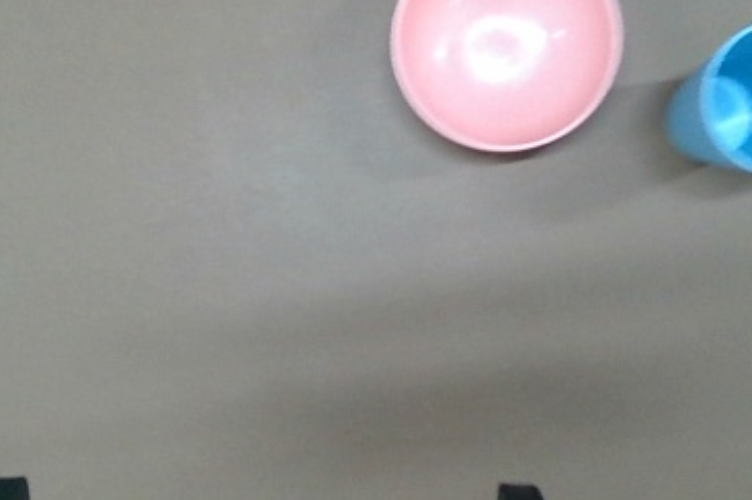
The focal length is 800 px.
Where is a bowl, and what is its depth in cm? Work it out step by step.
Position in the image: (507, 25)
Opposite edges: (392, 38), (621, 38)
Apparent size = 621 − 392 = 229 px
Real size ≈ 13.7 cm
Distance = focal length × real size / apparent size = 800 × 13.7 / 229 = 47.9 cm
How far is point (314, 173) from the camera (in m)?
0.55
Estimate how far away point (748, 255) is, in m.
0.52
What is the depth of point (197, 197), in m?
0.56
